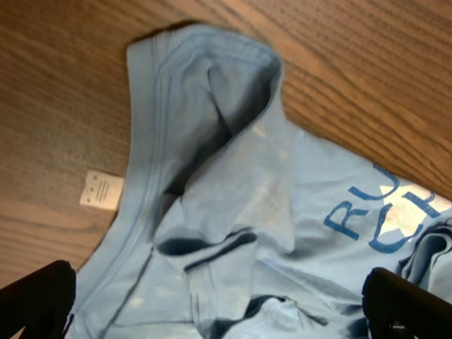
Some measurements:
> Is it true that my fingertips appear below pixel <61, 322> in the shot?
No
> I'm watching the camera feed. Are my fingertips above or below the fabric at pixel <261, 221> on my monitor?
Below
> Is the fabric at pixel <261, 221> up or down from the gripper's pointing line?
Down
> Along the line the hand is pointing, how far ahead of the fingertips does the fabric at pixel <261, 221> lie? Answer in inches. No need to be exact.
4 inches
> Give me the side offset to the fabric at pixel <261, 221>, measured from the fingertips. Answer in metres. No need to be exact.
Right: 0.03 metres
